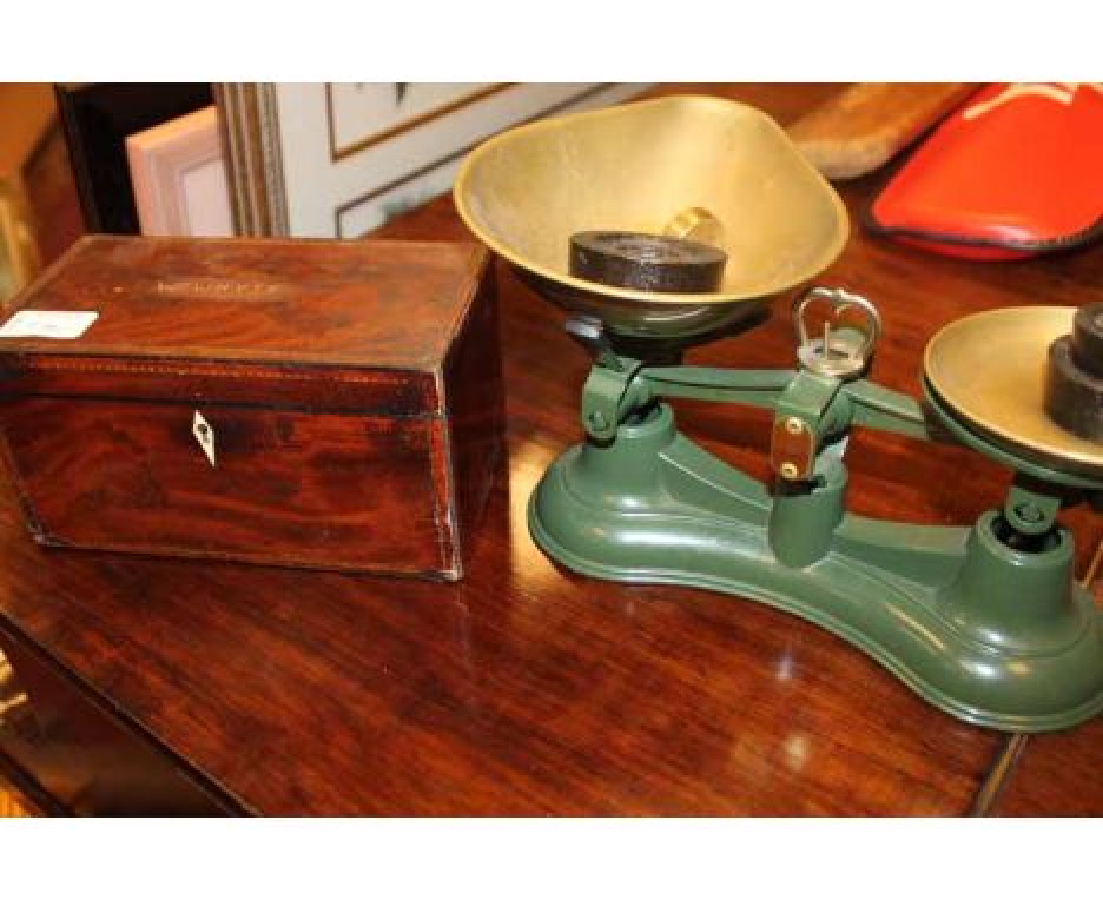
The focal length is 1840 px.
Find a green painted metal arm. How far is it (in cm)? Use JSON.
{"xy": [776, 382], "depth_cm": 100.0}
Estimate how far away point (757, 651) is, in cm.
103.4
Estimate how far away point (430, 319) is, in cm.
104.7
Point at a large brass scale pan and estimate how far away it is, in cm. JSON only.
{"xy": [654, 196], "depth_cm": 112.2}
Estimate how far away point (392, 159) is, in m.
1.488
